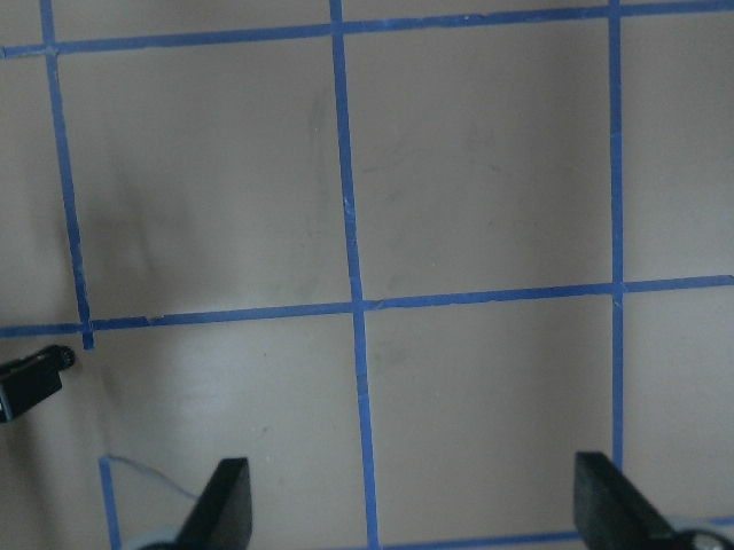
**Report the depth value at the spot at pixel (608,406). Use a full sentence.**
Looking through the camera, the spot at pixel (608,406) is about 50.7 centimeters away.

**Find the depth of the spot at pixel (631,195). Use a full sentence.**
The depth of the spot at pixel (631,195) is 47.5 centimeters.

**Looking at this photo, what's the depth of the spot at pixel (587,40)? Use a full sentence.**
Along the camera's viewing axis, the spot at pixel (587,40) is 45.3 centimeters out.

**In this picture, how far from the camera is the spot at pixel (420,220)? Use a full sentence.**
The distance between the lens and the spot at pixel (420,220) is 47.4 centimeters.

**Looking at this photo, what's the depth of the spot at pixel (176,50)? Use a full sentence.**
The z-distance from the camera to the spot at pixel (176,50) is 44.5 centimeters.

**Not the pixel distance, the real one: how far is the spot at pixel (608,406) from the spot at pixel (587,40)? Use a full sentence.**
Between the spot at pixel (608,406) and the spot at pixel (587,40), the distance is 33.2 centimeters.

